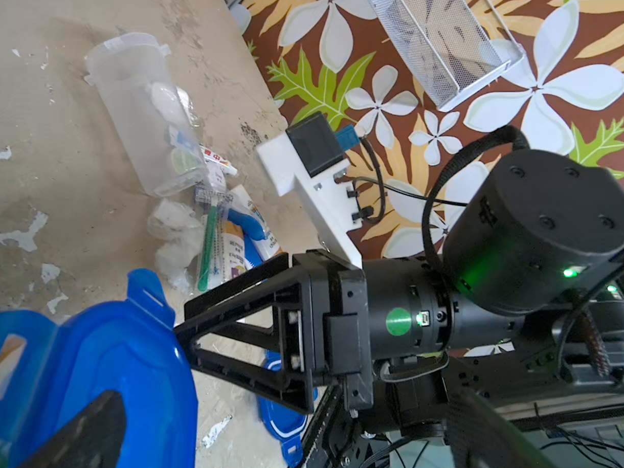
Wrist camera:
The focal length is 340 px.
- Align with the blue lid @ <115, 346>: left or right? Format: JSON
- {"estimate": "left"}
- How far is it, along the gripper's heading, from the fingertips to the blue lid @ <115, 346>? [inches] Format: JSON
- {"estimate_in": 1.5}
